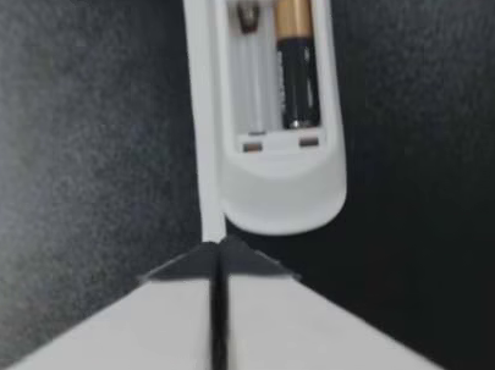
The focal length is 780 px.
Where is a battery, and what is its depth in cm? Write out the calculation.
Location: (300, 101)
Opposite edges: (278, 61), (314, 58)
Size in the image = √((314 − 278)² + (61 − 58)²) = 36 px
Actual size ≈ 1.3 cm
Distance = focal length × actual size / size in the image = 780 × 1.3 / 36 = 28.2 cm
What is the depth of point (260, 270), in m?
0.10
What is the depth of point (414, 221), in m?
0.29
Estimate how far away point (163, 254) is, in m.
0.29
